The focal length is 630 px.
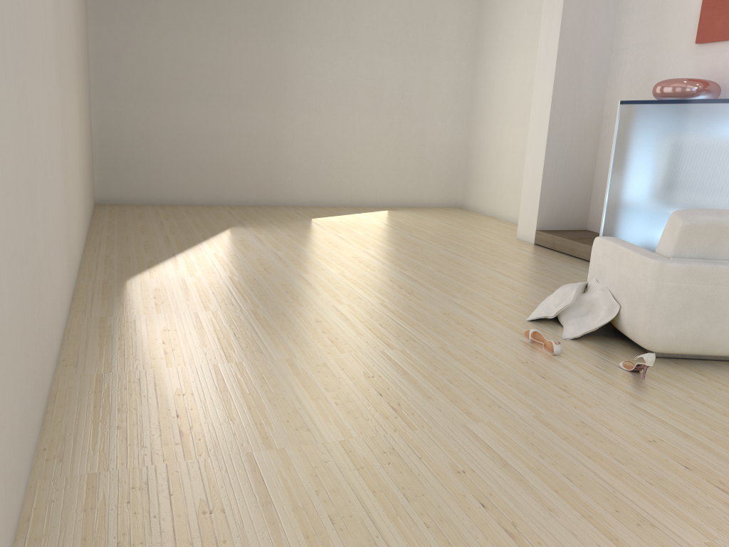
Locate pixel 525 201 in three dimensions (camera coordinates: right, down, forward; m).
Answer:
(1.85, -0.83, 7.25)

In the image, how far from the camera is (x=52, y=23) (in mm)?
3329

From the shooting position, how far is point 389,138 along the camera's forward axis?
9.42 m

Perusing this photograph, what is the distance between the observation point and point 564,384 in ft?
10.3

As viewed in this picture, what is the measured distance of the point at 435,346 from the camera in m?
3.59

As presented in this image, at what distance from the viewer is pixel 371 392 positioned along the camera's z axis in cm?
293

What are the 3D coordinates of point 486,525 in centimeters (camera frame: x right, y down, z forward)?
(38, 79, 198)

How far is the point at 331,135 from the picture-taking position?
29.8 feet

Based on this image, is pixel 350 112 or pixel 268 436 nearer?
pixel 268 436

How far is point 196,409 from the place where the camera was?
8.71 feet

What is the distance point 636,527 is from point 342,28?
8.07 metres

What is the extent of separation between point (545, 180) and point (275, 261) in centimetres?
327

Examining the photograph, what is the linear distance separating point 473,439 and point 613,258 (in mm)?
1942

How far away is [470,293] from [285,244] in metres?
2.20

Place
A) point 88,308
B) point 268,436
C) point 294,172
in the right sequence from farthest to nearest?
point 294,172
point 88,308
point 268,436

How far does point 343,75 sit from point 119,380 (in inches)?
274

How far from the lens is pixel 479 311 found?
434cm

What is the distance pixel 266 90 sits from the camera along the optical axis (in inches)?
340

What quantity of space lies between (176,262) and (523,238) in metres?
3.99

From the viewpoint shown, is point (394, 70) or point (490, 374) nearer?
point (490, 374)

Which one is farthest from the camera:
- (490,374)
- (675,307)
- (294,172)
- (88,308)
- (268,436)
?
(294,172)

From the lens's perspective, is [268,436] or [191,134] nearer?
[268,436]

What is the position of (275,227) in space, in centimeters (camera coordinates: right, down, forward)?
(-102, -53, 723)
